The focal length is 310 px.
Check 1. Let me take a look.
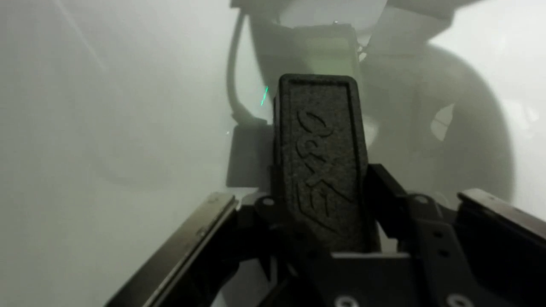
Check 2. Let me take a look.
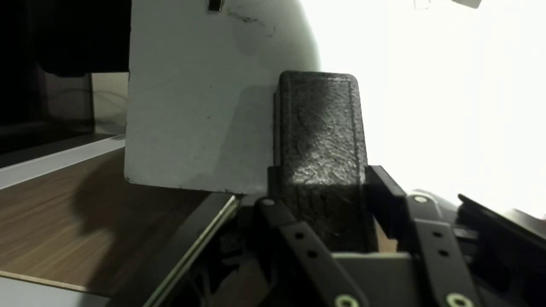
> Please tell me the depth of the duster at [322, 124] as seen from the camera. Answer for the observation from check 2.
17.8 centimetres
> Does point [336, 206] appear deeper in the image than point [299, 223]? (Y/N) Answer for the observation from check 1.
Y
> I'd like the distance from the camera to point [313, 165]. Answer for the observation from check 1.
17.1 centimetres
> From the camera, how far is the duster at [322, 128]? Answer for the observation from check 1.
18.4 centimetres
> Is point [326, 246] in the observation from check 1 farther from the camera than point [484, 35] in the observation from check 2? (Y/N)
N
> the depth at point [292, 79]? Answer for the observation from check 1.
20.0 centimetres
